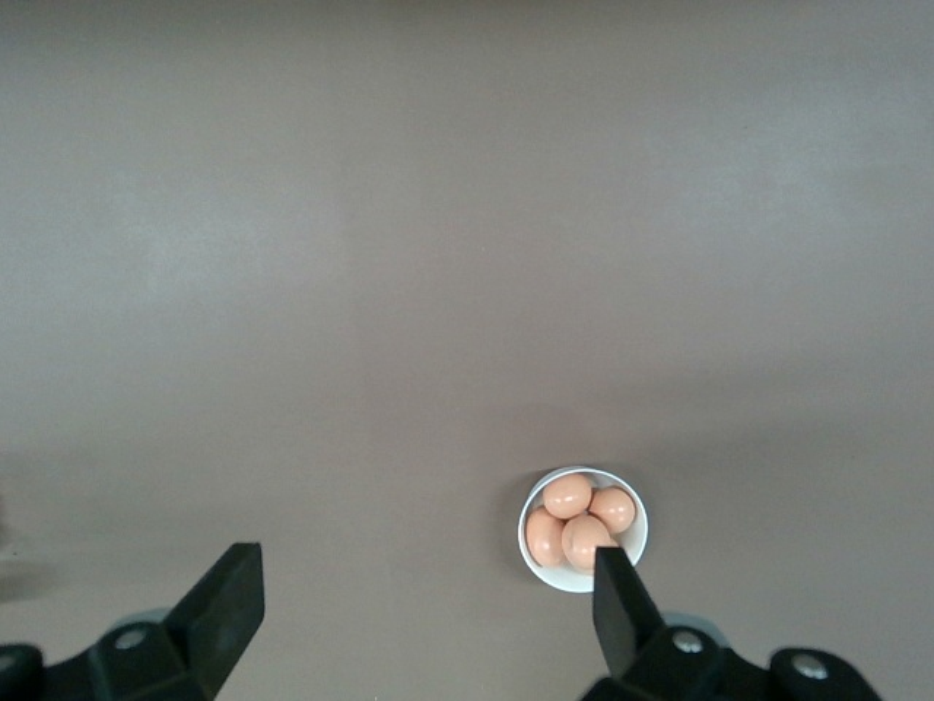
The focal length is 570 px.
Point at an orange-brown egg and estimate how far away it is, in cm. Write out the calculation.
Pixel: (585, 533)
Edge pixels: (567, 559), (602, 524)
Apparent size = sqrt((602 - 567)^2 + (559 - 524)^2) = 49 px
Physical size ≈ 4.1 cm
Distance = focal length * physical size / apparent size = 570 * 4.1 / 49 = 47.7 cm
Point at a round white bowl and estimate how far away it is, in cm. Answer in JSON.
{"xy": [562, 577], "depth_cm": 51.7}
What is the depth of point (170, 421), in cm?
54.2
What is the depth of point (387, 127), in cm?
51.4
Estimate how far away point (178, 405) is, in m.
0.540
